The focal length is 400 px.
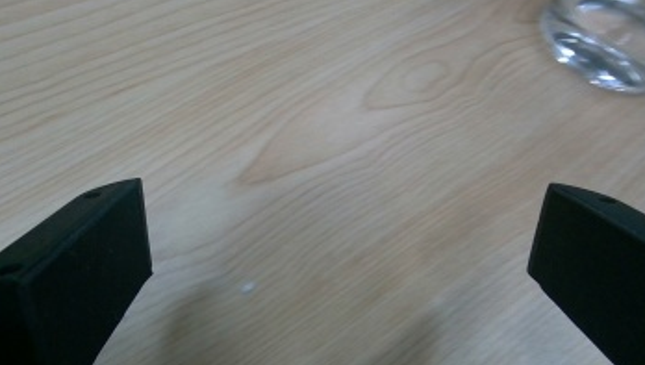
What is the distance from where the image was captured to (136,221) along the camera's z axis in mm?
81

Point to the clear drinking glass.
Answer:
(619, 32)

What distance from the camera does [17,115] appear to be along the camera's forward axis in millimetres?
132

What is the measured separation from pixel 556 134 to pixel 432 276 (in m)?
0.083

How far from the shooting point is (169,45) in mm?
157

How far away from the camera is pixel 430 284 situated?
123 millimetres

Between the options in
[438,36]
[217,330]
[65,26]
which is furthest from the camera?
[438,36]

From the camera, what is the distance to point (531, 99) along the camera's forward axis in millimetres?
169

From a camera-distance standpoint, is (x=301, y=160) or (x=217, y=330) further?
(x=301, y=160)

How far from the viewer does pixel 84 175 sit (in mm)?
125

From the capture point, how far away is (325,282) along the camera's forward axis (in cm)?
11.9

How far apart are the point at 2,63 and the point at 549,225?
183 millimetres

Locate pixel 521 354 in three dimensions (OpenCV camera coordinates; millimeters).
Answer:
(56, 49, 116)

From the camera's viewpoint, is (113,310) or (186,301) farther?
(186,301)

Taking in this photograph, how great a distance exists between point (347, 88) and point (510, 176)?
0.224ft

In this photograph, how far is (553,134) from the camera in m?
0.161

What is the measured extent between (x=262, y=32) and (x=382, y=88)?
5.6 centimetres

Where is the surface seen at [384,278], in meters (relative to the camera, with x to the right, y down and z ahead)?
(0.018, 0.029, 0.122)
